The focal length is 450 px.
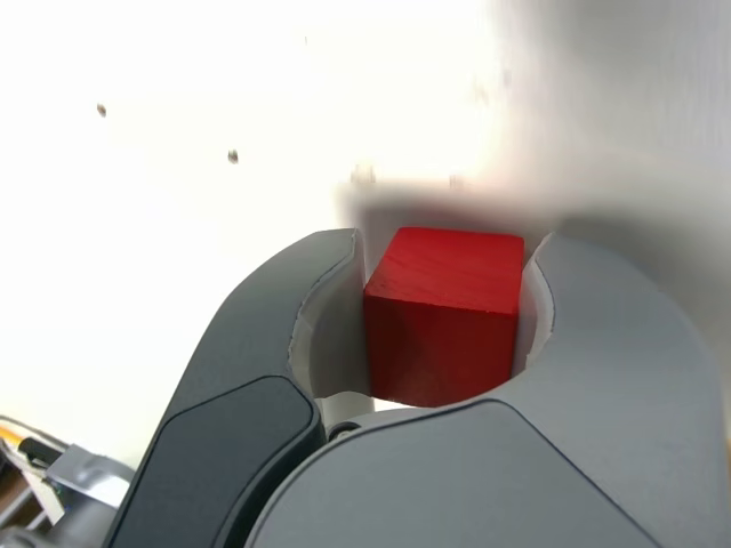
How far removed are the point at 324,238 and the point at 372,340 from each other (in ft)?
0.098

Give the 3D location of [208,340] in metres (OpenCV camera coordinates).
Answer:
(-0.029, 0.013, 0.085)

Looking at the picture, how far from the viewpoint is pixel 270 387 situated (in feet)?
0.242

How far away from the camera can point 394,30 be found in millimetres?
121

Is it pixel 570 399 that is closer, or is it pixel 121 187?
pixel 570 399

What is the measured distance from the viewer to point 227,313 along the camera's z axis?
0.090 metres

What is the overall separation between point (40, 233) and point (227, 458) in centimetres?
22.9

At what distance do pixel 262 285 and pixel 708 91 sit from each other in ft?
0.373

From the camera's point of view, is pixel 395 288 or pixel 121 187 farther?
pixel 121 187

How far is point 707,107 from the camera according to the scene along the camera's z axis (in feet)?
0.349

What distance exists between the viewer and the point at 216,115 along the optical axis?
155mm

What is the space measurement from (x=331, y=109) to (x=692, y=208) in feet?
0.349

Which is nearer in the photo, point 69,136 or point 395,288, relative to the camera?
point 395,288

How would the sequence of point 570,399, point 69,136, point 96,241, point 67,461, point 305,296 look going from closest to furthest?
point 570,399 < point 305,296 < point 69,136 < point 96,241 < point 67,461

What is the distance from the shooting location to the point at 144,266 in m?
0.216

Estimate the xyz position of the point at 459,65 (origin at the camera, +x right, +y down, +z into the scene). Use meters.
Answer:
(0.026, -0.057, 0.120)

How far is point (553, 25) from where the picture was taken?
0.108m

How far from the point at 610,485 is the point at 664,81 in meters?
0.100

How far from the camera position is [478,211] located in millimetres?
141

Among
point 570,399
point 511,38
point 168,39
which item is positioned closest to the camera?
point 570,399

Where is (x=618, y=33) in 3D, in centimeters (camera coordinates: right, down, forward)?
(6.1, -5.7, 10.4)

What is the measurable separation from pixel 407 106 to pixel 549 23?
0.042 m

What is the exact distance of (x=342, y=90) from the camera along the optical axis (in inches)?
5.31
